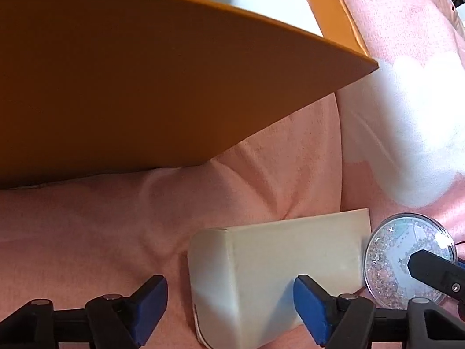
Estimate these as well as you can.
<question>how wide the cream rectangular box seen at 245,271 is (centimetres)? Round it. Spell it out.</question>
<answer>five centimetres</answer>
